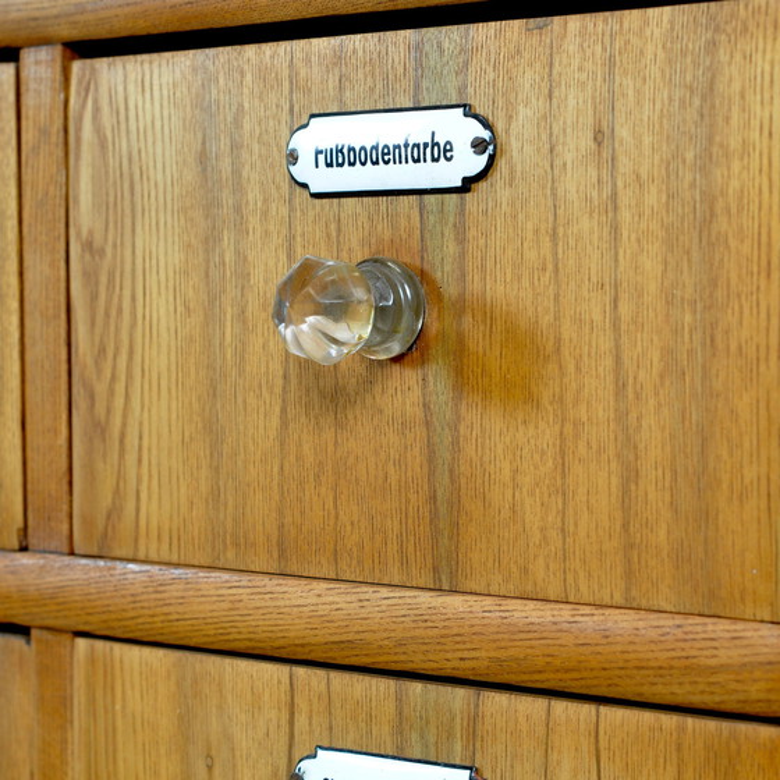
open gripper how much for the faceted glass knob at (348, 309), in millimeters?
around 24 mm
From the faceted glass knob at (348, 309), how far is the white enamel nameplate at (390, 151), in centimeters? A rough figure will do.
around 5 cm
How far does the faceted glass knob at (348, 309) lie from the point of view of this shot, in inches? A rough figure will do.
around 18 in
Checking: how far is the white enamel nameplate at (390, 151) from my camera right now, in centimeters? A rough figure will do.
around 48 cm
